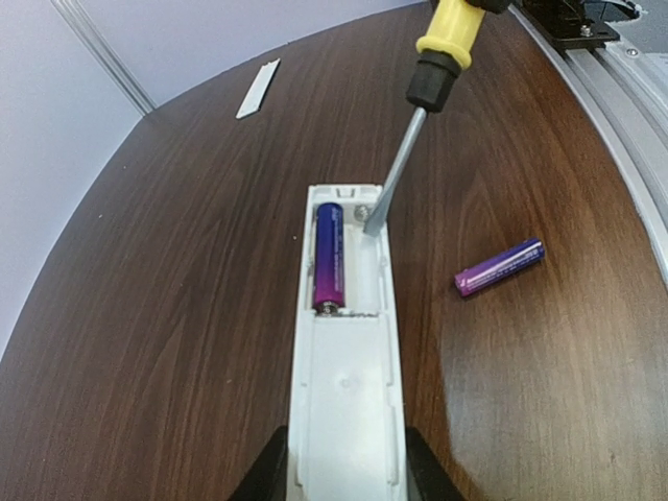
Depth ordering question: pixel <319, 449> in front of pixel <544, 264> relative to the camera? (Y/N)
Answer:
Y.
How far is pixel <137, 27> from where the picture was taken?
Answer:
Around 51.6 cm.
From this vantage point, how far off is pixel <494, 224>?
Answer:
I'd say 16.3 cm.
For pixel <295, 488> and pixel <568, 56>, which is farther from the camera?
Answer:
Pixel <568, 56>, it's more distant.
